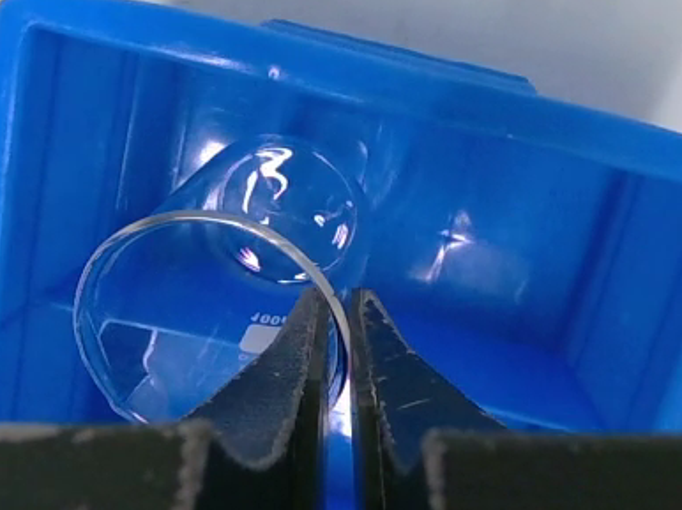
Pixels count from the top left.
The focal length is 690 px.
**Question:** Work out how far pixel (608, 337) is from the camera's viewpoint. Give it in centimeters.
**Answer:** Somewhere near 22.9 cm.

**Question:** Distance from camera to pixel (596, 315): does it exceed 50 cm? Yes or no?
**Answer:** no

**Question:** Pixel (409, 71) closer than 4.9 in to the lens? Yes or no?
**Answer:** no

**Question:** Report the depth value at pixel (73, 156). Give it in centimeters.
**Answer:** 20.9 cm.

